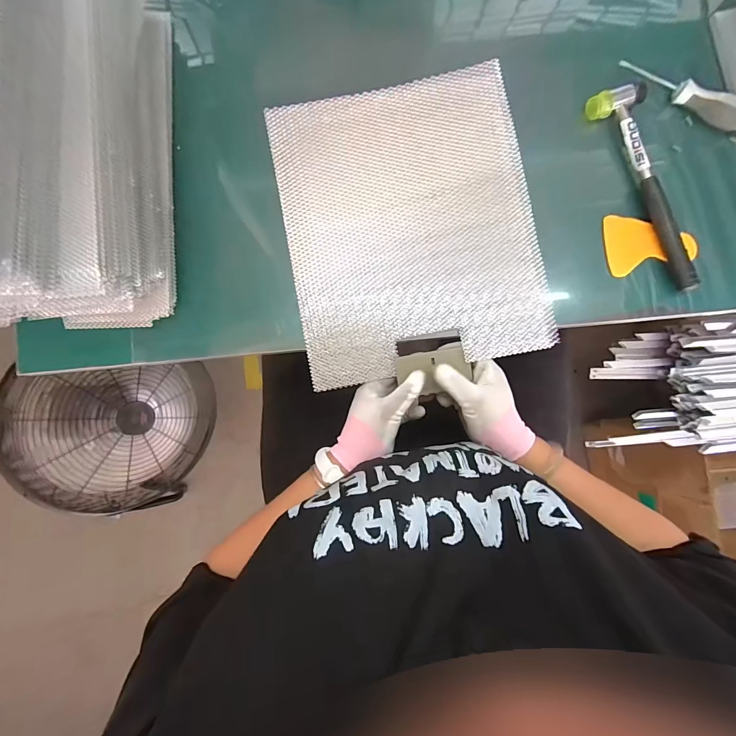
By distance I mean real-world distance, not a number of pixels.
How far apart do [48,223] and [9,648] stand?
1751 mm

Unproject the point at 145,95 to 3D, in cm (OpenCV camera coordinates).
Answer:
(-22.9, -28.0, 38.1)

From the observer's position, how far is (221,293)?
0.716 meters

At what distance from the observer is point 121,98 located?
13.48 inches

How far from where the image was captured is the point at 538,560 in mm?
250

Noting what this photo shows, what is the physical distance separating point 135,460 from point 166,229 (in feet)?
2.186

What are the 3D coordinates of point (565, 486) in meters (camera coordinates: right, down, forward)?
(0.208, 0.126, 0.390)

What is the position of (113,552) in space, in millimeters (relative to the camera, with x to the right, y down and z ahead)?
(-1049, 759, 1523)

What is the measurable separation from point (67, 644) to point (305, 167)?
1890 mm

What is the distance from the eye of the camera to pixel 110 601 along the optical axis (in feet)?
4.816

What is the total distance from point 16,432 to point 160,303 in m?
0.597

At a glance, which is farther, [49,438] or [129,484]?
[129,484]

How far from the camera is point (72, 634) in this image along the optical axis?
1.387 m

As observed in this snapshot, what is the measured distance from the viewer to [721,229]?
495 mm

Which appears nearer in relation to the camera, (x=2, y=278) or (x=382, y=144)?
(x=2, y=278)

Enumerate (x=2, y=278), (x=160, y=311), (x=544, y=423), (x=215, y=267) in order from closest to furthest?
(x=2, y=278)
(x=160, y=311)
(x=544, y=423)
(x=215, y=267)

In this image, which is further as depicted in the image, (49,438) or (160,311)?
(49,438)

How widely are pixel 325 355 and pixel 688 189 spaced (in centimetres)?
56.3

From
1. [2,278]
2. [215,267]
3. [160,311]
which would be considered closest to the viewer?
[2,278]

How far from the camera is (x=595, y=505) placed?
382 millimetres

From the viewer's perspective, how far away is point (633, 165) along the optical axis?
1.387 feet

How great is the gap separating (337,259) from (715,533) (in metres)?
0.802

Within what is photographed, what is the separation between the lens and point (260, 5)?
519mm
